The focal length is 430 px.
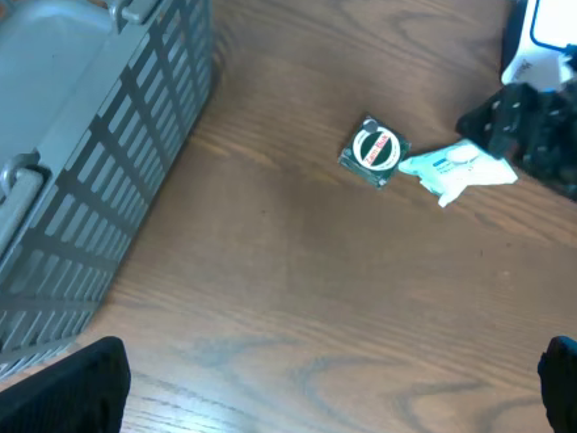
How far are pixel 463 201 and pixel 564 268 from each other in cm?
14.8

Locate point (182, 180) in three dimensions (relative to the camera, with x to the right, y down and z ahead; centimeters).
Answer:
(-11.7, -4.1, 49.1)

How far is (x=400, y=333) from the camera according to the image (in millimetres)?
462

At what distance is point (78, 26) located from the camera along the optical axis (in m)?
0.509

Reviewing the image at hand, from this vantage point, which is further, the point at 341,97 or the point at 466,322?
the point at 341,97

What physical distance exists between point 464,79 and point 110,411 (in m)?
0.570

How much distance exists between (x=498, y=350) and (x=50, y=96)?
57.2cm

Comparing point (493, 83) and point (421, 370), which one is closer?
point (421, 370)

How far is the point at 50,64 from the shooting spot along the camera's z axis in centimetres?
49.6

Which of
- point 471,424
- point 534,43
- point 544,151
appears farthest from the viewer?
point 534,43

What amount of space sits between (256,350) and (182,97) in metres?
0.261

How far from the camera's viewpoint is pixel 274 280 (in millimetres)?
471

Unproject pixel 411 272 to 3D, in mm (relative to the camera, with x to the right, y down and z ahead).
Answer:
(141, 64, 479)

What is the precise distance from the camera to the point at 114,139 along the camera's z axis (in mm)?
286

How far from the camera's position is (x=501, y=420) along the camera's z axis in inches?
17.45

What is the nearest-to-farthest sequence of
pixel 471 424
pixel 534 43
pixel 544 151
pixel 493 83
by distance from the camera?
pixel 544 151 → pixel 471 424 → pixel 534 43 → pixel 493 83

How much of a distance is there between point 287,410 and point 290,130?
1.017ft

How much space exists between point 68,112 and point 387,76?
41.5cm

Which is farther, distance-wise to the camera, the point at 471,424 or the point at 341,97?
the point at 341,97

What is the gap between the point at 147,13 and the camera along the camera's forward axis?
0.233 metres

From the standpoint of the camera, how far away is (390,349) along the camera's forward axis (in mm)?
458

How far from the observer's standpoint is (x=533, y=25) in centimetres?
48.3

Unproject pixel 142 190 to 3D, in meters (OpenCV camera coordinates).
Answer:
(-0.131, -0.023, 0.400)
